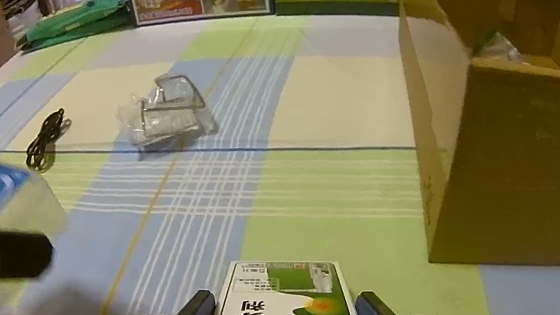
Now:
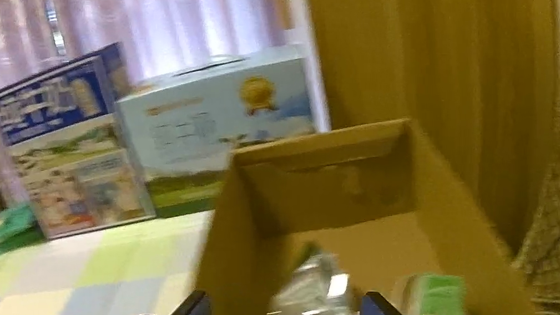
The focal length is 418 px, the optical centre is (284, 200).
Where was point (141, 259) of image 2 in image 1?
[261, 42]
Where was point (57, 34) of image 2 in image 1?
out of view
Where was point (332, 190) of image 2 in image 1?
[487, 9]
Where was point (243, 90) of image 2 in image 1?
out of view
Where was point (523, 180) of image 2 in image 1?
out of view
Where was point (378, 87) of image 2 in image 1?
out of view
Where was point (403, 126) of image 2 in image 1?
out of view
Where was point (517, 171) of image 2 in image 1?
out of view
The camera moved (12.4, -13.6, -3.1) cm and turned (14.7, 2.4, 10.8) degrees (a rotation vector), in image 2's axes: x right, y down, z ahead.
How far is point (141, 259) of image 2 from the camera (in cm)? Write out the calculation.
Match in image 1: (261, 42)
Lens distortion: too large to triangulate
Depth by eye ≈ 54.6 cm
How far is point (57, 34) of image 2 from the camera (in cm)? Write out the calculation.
Match in image 1: out of view, so can't triangulate
Depth by eye ≈ 128.5 cm
